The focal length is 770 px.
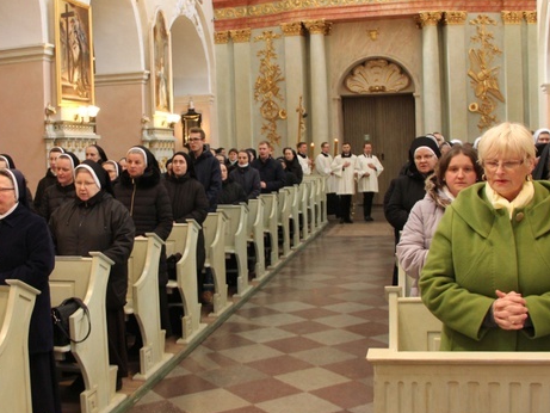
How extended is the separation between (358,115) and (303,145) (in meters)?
3.34

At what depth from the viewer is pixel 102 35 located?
14.3 metres

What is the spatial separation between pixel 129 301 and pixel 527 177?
3.76 m

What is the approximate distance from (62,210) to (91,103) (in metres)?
6.59

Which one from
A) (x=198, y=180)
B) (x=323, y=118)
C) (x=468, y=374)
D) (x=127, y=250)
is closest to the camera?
(x=468, y=374)

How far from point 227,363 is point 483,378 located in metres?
3.91

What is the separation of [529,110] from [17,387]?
56.7ft

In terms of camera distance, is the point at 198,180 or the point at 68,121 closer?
the point at 198,180

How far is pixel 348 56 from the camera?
19624 mm

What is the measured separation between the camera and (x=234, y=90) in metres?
19.9

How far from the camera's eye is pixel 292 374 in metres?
5.90

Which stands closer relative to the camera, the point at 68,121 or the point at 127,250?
the point at 127,250

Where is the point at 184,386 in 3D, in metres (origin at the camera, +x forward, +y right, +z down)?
(5.63, -0.66, 1.31)

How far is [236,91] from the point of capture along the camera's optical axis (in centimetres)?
1988

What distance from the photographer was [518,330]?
2713 mm

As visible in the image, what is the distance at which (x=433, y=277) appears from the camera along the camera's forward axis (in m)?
2.76

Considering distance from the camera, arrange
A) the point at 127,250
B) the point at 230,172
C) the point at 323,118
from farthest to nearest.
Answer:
1. the point at 323,118
2. the point at 230,172
3. the point at 127,250

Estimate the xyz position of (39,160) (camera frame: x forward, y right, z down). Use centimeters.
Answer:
(1081, -336, -66)

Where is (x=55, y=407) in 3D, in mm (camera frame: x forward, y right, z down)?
(4457, -1285, 1178)

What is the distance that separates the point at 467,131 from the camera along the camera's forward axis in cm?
1906

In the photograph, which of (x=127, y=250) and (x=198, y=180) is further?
(x=198, y=180)

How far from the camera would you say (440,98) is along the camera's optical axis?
19.2 meters

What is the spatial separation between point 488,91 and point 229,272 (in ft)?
39.3
